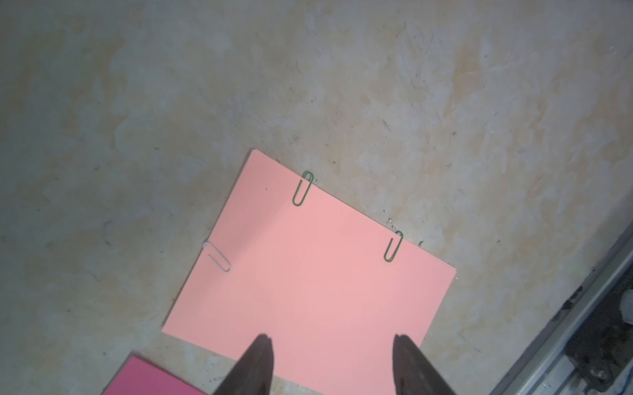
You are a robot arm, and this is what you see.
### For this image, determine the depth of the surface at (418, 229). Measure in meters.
0.200 meters.

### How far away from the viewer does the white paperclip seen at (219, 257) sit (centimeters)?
17.7 centimeters.

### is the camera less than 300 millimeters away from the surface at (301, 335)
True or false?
True.

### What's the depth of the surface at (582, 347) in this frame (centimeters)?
22.2 centimeters.

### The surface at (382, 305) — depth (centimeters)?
19.7 centimeters.

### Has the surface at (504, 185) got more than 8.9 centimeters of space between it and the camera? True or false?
True.

